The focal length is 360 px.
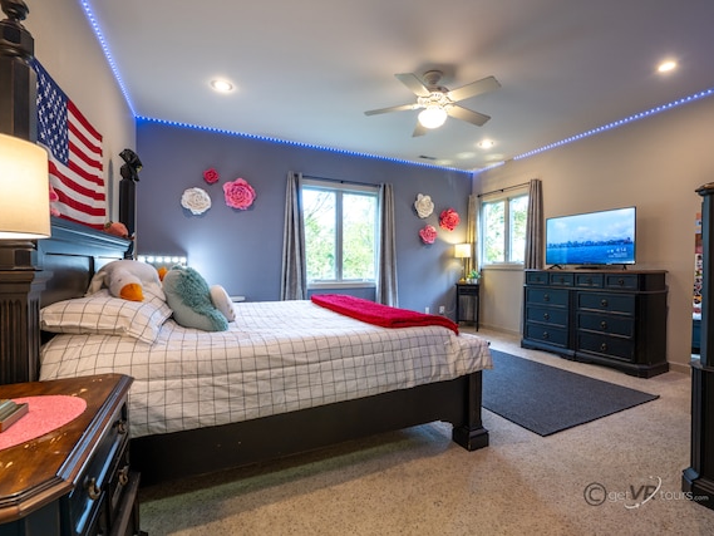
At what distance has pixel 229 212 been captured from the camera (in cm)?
446

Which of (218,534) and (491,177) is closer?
(218,534)

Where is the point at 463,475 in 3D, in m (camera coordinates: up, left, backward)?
(-1.10, -0.57, -1.88)

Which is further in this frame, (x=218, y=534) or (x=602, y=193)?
(x=602, y=193)

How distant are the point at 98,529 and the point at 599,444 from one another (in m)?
2.54

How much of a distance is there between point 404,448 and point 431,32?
274 cm

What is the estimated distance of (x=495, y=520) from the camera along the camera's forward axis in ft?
5.13

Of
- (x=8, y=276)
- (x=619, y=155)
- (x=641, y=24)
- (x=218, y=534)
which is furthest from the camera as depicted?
(x=619, y=155)

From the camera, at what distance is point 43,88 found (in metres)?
1.69

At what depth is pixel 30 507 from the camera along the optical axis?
583 millimetres

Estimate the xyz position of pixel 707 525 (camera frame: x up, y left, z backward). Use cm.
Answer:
(-112, -152, -152)

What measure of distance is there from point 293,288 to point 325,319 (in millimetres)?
2376

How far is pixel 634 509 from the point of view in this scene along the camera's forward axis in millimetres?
1637

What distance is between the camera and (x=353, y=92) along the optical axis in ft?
10.9

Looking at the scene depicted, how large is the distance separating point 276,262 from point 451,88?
9.51ft

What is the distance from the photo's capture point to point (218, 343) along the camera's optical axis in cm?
166

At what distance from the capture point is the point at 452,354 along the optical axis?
6.81 feet

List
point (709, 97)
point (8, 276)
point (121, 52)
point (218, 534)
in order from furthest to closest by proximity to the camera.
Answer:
point (709, 97), point (121, 52), point (218, 534), point (8, 276)

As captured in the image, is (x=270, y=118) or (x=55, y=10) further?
(x=270, y=118)

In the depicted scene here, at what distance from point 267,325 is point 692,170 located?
425 centimetres

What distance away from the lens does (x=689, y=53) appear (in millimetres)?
2618

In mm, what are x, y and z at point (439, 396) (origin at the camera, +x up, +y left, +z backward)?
(-757, -492, -2098)

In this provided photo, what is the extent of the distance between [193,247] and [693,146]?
5.40m
